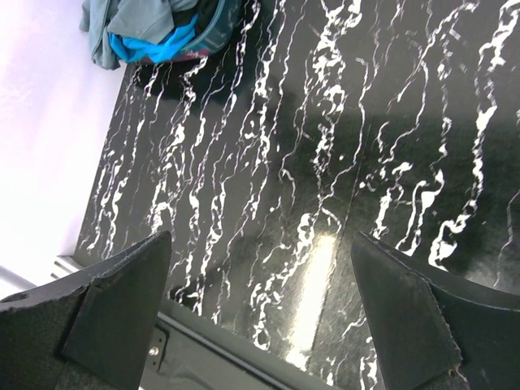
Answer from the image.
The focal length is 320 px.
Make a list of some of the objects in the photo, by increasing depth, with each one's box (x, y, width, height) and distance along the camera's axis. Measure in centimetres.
1. gray cloth: [80, 0, 118, 69], 49.7 cm
2. bright blue cloth: [109, 15, 88, 48], 56.2 cm

